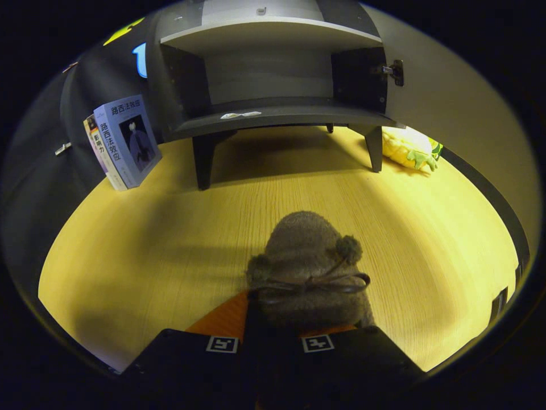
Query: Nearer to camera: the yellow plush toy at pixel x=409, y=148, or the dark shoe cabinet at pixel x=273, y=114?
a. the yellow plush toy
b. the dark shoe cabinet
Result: b
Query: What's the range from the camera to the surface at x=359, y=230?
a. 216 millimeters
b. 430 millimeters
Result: a
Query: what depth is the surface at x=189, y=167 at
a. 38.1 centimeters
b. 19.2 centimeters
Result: a
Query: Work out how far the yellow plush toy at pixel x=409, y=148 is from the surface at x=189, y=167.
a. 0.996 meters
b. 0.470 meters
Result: b
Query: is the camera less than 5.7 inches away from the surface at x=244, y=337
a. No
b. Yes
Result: b
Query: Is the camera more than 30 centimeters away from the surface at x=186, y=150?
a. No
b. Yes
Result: b
